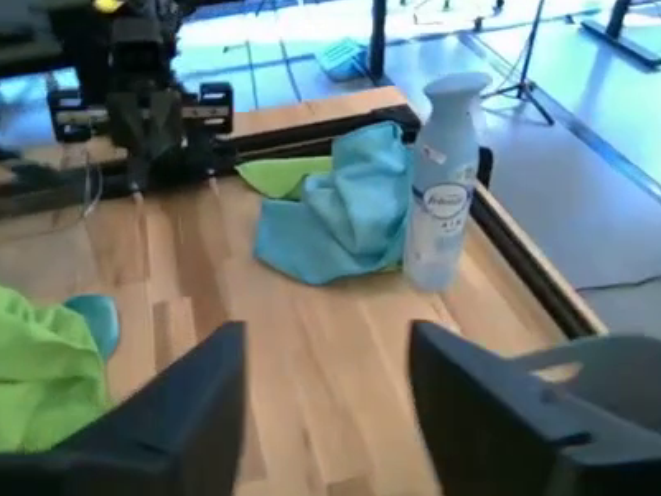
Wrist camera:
dist the spot at (239, 60) to the spot at (579, 142) in centimetres?
=> 192
Compute the depth of the spot at (607, 323) in camera coordinates. In centimetres, please.
=> 171
depth of the spot at (579, 142)
In centimetres, please.
=> 248
Check whether the spot at (590, 124) lies at a greater depth than the spot at (239, 60).
=> no
